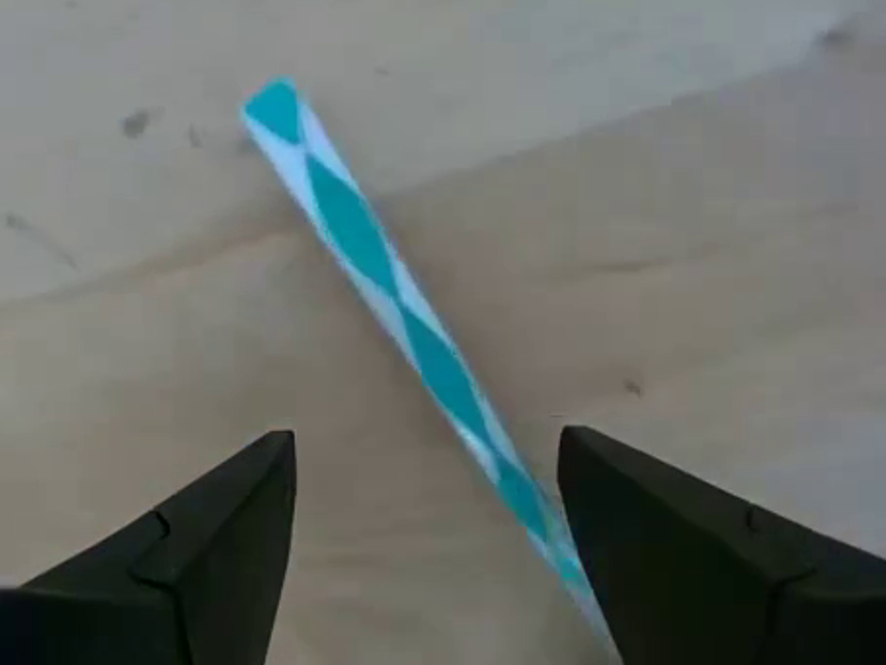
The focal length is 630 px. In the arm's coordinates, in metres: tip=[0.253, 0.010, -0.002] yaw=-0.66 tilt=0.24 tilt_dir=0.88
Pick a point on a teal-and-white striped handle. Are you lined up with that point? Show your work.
Teal-and-white striped handle: at (379, 254)
Spot straight below the gripper: (416, 429)
Gap right in the image ~ -0.007 m
Gap up in the image ~ 0.034 m
Image right, in the arm's axes = (cos(yaw), sin(yaw)) = (cos(-0.66), sin(-0.66)) = (0.790, -0.613)
Image up, in the arm's axes = (-sin(yaw), cos(yaw)) = (0.613, 0.790)
Move = gap right * image right + gap up * image up = -0.007 * (0.790, -0.613) + 0.034 * (0.613, 0.790) = (0.015, 0.031) m
Goal = tip + move = (0.253, 0.010) + (0.015, 0.031) = (0.268, 0.041) m
Distance to move = sqrt(0.015**2 + 0.031**2) = 0.034 m
Lined up (within 0.02 m)? 0.034 >= 0.02, so no
